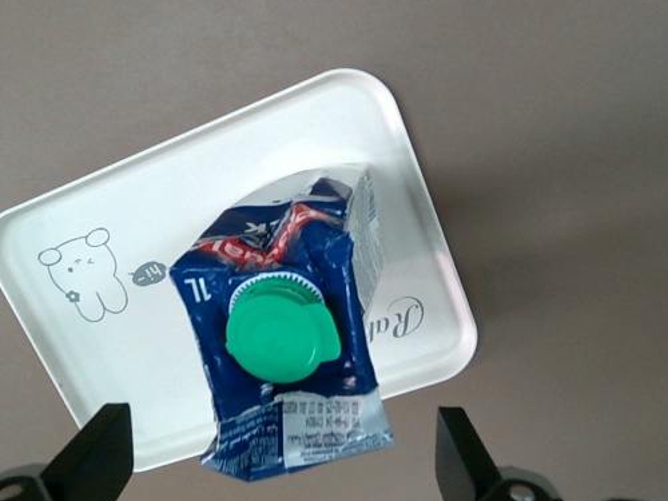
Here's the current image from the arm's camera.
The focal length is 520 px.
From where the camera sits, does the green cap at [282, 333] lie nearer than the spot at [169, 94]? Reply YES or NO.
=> YES.
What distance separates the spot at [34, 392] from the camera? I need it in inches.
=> 16.0 inches.
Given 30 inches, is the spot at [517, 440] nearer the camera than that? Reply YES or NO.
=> YES.
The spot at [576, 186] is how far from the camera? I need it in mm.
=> 330 millimeters.
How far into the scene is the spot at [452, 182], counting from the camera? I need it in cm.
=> 33.6 centimeters.
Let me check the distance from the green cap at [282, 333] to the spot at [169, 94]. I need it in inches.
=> 9.5 inches.
